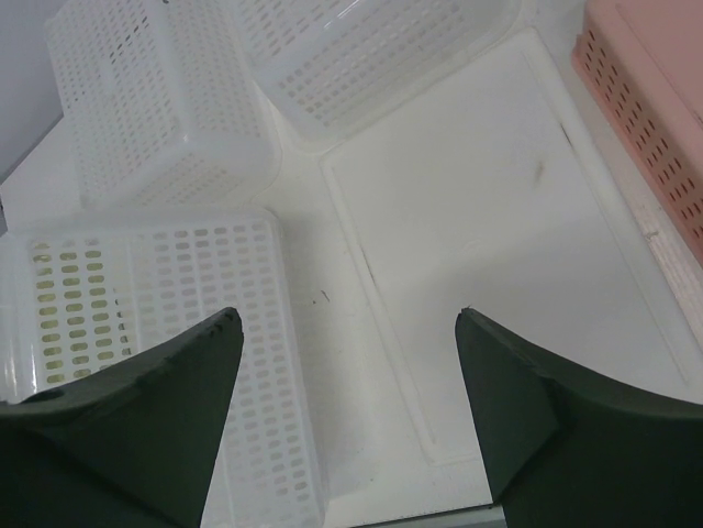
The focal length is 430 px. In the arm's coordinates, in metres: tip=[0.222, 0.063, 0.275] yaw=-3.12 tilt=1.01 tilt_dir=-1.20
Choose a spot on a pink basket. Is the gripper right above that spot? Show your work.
Pink basket: at (638, 61)
Going straight down, the gripper lands at: (468, 300)
Error right in the image ≈ 0.105 m
Error up in the image ≈ 0.148 m
Image right, in the arm's axes = (cos(yaw), sin(yaw)) = (cos(-3.12), sin(-3.12)) = (-1.000, -0.022)
Image up, in the arm's axes = (-sin(yaw), cos(yaw)) = (0.022, -1.000)
Move = error right · image right + error up · image up = 0.105 · (-1.000, -0.022) + 0.148 · (0.022, -1.000) = (-0.102, -0.150) m
Target = tip + move = (0.222, 0.063) + (-0.102, -0.150) = (0.120, -0.087) m
Distance to move = √((-0.102)² + (-0.150)²) = 0.181 m
Lined up (within 0.02 m)? 0.181 ≥ 0.02, so no
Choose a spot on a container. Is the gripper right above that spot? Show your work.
Container: at (167, 118)
Going straight down, the gripper lands at: (468, 300)
Error right in the image ≈ -0.296 m
Error up in the image ≈ 0.177 m
Image right, in the arm's axes = (cos(yaw), sin(yaw)) = (cos(-3.12), sin(-3.12)) = (-1.000, -0.022)
Image up, in the arm's axes = (-sin(yaw), cos(yaw)) = (0.022, -1.000)
Move = error right · image right + error up · image up = -0.296 · (-1.000, -0.022) + 0.177 · (0.022, -1.000) = (0.300, -0.170) m
Target = tip + move = (0.222, 0.063) + (0.300, -0.170) = (0.522, -0.107) m
Distance to move = √(0.300² + (-0.170)²) = 0.345 m
Lined up (within 0.02 m)? 0.345 ≥ 0.02, so no
